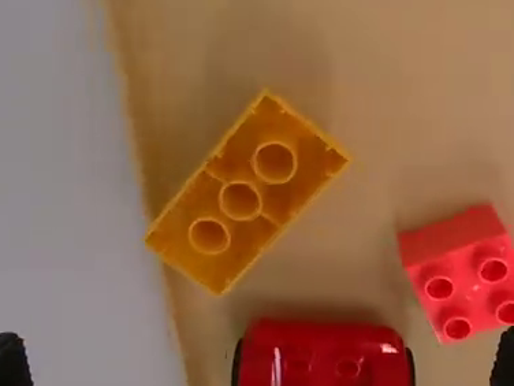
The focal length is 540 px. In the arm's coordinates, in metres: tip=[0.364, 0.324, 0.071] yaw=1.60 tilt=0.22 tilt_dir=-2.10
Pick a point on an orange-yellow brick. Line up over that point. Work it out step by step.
Orange-yellow brick: at (248, 193)
Spot straight below the gripper: (307, 205)
Offset right in the image ≈ -0.019 m
Offset up in the image ≈ 0.002 m
Image right, in the arm's axes = (cos(yaw), sin(yaw)) = (cos(1.60), sin(1.60)) = (-0.029, 1.000)
Image up, in the arm's axes = (-sin(yaw), cos(yaw)) = (-1.000, -0.029)
Move = offset right * image right + offset up * image up = -0.019 * (-0.029, 1.000) + 0.002 * (-1.000, -0.029) = (-0.001, -0.019) m
Goal = tip + move = (0.364, 0.324) + (-0.001, -0.019) = (0.363, 0.305) m
Distance to move = sqrt((-0.001)^2 + (-0.019)^2) = 0.019 m
Lined up already (within 0.02 m)? 0.019 < 0.02, so yes
